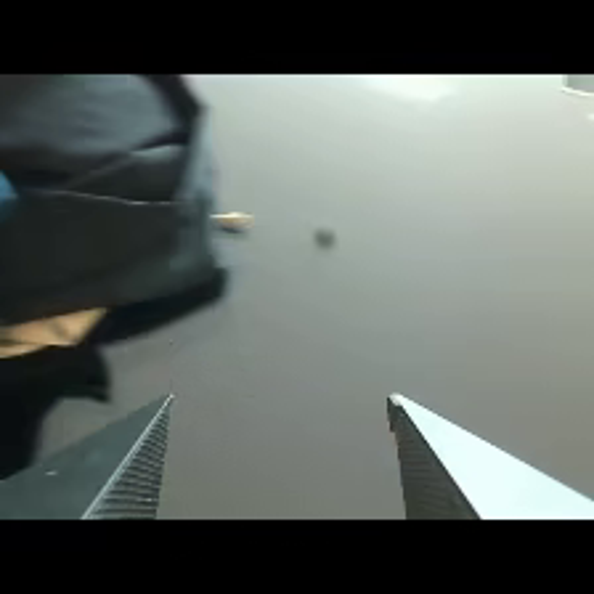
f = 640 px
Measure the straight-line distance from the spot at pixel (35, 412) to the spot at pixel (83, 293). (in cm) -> 8.6 centimetres
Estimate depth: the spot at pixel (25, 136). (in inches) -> 15.8 inches
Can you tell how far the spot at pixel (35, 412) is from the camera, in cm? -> 41.6 centimetres
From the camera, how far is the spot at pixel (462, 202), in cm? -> 50.3 centimetres
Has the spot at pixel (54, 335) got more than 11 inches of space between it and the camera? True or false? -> True
